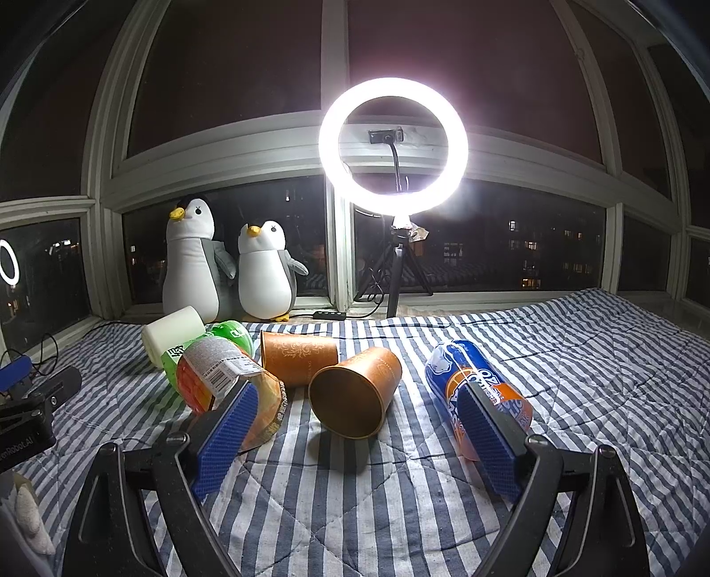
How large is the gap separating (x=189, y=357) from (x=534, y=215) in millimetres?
818

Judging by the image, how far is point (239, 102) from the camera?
484 mm

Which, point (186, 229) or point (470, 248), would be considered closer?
point (186, 229)

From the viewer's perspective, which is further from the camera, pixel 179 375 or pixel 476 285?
pixel 476 285

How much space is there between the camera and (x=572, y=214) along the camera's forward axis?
0.607m

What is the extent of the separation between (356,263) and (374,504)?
0.534 m

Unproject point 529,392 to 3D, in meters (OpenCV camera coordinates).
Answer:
(0.204, 0.100, 0.266)

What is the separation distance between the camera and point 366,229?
61.3 cm

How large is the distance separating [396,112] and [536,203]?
0.451 m

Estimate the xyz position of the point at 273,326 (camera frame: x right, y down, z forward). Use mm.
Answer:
(-153, 34, 490)

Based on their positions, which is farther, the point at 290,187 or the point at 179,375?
the point at 290,187

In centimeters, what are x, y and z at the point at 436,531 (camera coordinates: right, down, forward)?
(5.3, 14.9, 13.1)

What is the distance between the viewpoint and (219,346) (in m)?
0.238

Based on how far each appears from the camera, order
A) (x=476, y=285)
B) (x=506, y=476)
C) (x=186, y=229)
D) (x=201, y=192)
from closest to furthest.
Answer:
(x=506, y=476) → (x=186, y=229) → (x=201, y=192) → (x=476, y=285)

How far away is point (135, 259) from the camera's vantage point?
63.0cm

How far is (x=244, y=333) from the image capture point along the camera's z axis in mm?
346

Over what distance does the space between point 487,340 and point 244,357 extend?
0.365 meters

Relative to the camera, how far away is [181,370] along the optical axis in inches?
8.74

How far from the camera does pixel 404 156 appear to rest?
0.497 metres

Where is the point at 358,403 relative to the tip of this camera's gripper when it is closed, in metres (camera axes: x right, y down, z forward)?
(0.001, 0.059, 0.136)

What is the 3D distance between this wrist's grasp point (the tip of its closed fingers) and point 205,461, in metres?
0.081

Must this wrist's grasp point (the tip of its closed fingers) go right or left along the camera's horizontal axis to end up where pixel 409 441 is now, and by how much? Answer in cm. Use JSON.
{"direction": "right", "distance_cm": 4.7}

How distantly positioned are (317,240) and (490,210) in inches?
17.54

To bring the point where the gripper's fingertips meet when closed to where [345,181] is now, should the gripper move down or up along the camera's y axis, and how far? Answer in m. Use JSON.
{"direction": "up", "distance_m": 0.270}

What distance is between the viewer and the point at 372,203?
0.486m

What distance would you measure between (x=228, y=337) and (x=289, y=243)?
14.19 inches

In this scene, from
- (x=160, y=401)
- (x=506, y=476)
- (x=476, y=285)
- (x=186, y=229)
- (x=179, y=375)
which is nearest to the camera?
(x=506, y=476)
